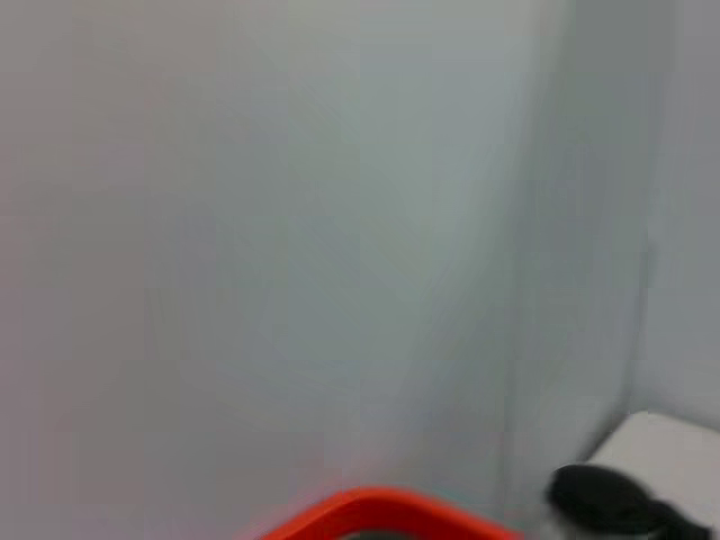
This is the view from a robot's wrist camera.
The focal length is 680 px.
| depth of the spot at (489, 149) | 44.7 centimetres |
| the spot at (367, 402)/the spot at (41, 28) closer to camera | The spot at (41, 28) |
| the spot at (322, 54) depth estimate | 31.3 centimetres |
